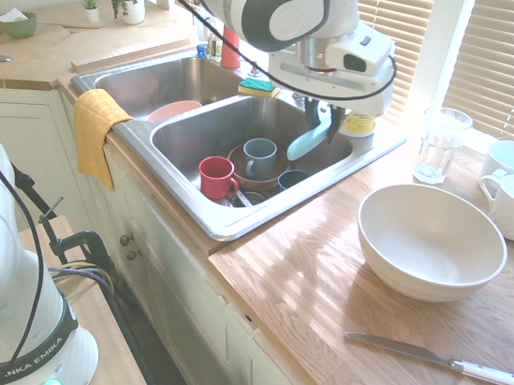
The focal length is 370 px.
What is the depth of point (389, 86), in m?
0.491
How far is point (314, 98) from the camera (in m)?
0.591
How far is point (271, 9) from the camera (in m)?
0.387
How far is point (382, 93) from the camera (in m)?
0.489
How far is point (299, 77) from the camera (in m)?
0.571
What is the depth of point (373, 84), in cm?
49.1
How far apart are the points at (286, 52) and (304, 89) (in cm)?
6.5
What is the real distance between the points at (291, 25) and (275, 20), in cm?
2.2
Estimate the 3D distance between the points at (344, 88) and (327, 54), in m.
0.069
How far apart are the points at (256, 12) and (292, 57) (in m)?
0.172
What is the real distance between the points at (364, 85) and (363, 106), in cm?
3.3
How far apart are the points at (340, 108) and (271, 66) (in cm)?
12.9
